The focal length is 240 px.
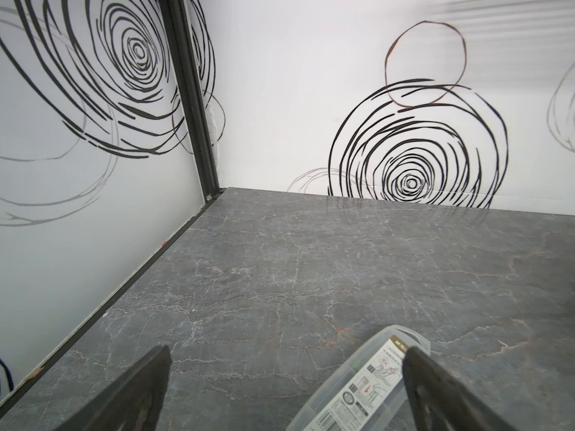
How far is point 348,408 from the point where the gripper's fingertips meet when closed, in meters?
0.120

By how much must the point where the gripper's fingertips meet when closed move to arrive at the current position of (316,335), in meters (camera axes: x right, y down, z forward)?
(0.029, 0.061, 0.146)

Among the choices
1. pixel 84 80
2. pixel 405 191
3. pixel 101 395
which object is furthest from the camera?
pixel 405 191

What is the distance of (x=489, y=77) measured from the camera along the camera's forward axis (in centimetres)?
38.7

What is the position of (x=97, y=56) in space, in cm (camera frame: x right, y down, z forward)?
(-24.4, -19.1, 31.0)

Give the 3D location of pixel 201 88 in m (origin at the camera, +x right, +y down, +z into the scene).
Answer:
(-0.170, -0.234, 0.478)

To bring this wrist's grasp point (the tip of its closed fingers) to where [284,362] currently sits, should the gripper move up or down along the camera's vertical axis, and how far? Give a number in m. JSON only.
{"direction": "down", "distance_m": 0.075}

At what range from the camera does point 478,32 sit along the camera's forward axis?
0.367 m

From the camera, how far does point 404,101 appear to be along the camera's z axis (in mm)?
431

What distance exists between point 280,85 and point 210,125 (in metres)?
0.179

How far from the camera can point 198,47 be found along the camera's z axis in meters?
0.469

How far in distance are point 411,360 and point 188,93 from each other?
20.93 inches

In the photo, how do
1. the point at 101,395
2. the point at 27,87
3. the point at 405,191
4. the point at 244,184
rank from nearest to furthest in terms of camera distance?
the point at 101,395, the point at 27,87, the point at 405,191, the point at 244,184

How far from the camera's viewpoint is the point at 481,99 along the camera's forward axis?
1.322 ft

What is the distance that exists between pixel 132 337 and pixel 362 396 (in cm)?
22.4

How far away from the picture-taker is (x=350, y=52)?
1.372ft

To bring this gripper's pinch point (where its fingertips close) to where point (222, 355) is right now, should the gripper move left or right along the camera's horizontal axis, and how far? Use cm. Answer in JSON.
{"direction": "left", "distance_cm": 6.1}

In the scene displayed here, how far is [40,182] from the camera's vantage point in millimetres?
262

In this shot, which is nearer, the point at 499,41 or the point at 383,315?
the point at 383,315

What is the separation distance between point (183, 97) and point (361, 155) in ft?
1.210

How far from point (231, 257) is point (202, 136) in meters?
0.283

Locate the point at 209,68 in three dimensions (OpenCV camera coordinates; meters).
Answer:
(-0.155, -0.275, 0.483)

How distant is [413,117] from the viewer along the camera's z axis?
0.438 meters

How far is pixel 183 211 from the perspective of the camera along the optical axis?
499 millimetres

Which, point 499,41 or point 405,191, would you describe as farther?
point 405,191

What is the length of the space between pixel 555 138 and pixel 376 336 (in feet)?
1.510
